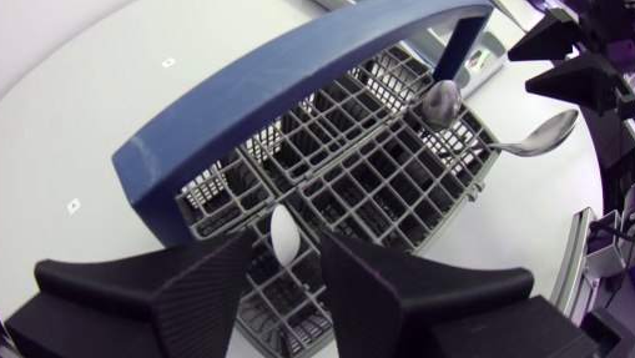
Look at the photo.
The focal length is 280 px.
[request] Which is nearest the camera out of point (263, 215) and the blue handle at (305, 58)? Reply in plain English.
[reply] Looking at point (263, 215) and the blue handle at (305, 58), the camera sits closer to the blue handle at (305, 58).
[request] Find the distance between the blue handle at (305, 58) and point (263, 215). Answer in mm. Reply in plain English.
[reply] Measured in 3D, the distance from the blue handle at (305, 58) to point (263, 215) is 93 millimeters.
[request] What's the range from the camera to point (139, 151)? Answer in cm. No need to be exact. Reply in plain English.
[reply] Point (139, 151) sits 6 centimeters from the camera.
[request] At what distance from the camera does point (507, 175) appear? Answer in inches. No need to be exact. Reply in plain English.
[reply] Point (507, 175) sits 13 inches from the camera.
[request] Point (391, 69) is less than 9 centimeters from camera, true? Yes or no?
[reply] No
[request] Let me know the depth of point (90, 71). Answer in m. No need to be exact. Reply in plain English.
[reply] Relative to the camera, point (90, 71) sits at a depth of 0.32 meters.
